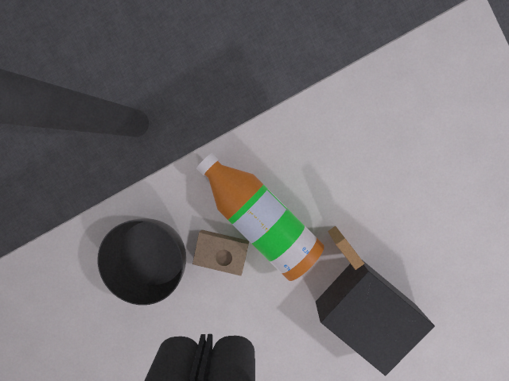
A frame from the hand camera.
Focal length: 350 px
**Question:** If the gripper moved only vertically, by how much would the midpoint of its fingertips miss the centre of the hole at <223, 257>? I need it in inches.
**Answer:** 4 inches.

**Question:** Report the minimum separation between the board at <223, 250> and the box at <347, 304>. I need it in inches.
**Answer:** 5 inches.

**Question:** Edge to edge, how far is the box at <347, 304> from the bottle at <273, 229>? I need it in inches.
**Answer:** 2 inches.

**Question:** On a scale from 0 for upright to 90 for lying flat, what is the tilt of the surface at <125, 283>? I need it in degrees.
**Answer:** 14 deg.

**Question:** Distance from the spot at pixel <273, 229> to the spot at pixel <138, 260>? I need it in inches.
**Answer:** 9 inches.

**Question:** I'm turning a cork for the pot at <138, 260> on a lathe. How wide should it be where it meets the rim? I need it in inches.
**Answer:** 5 inches.

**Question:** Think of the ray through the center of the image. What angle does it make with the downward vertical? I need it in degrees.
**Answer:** 8 deg.

